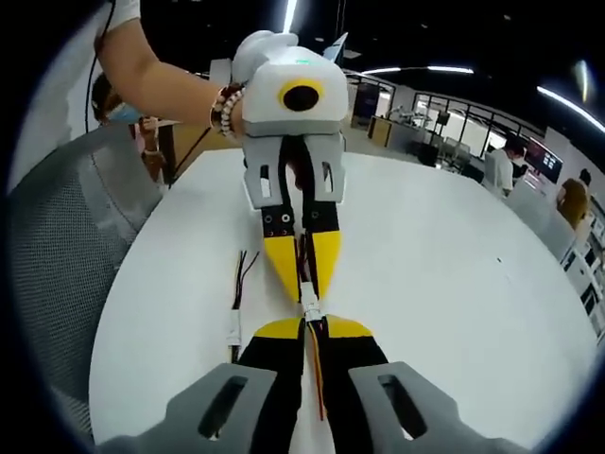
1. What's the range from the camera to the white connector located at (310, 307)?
Around 13.1cm
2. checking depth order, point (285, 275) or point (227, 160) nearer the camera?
Point (285, 275)
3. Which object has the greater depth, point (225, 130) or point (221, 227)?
Point (221, 227)
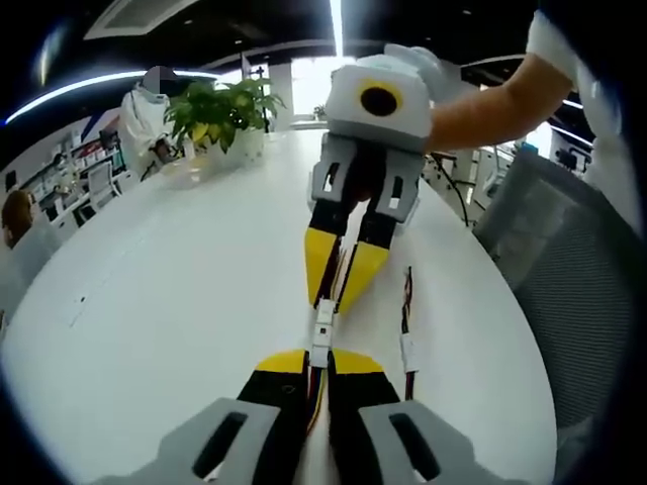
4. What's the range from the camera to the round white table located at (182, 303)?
Around 18.1cm
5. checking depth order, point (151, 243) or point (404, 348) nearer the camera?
Point (404, 348)
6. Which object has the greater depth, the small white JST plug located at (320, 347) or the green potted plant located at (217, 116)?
The green potted plant
